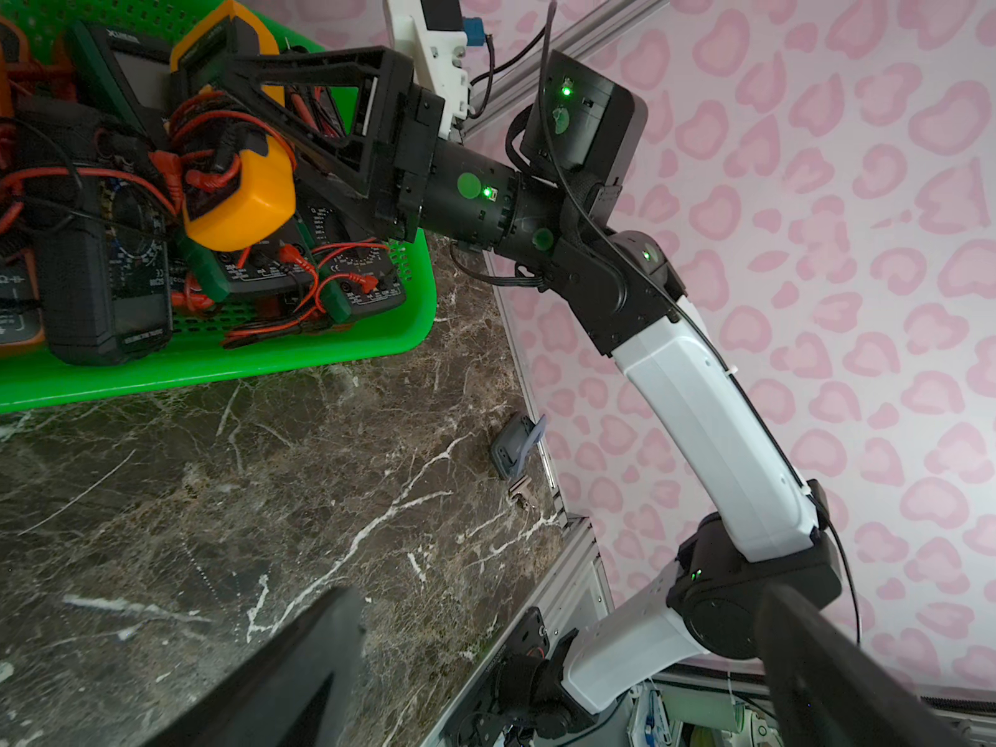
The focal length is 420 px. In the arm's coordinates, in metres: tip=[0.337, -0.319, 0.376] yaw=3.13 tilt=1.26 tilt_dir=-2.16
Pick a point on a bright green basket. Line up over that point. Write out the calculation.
Bright green basket: pixel (372, 338)
Where the gripper would land: (65, 597)
Offset right in the picture ~ 0.100 m
Offset up in the picture ~ 0.194 m
Picture right, in the arm's axes = (cos(yaw), sin(yaw)) = (cos(3.13), sin(3.13)) = (-1.000, 0.012)
Picture up, in the arm's axes = (-sin(yaw), cos(yaw)) = (-0.012, -1.000)
Move = offset right * picture right + offset up * picture up = 0.100 * (-1.000, 0.012) + 0.194 * (-0.012, -1.000) = (-0.102, -0.193) m
Goal = tip + move = (0.337, -0.319) + (-0.102, -0.193) = (0.235, -0.512) m
Length of the move = sqrt((-0.102)**2 + (-0.193)**2) = 0.218 m
Lined up already (within 0.02 m)? 0.218 >= 0.02, so no
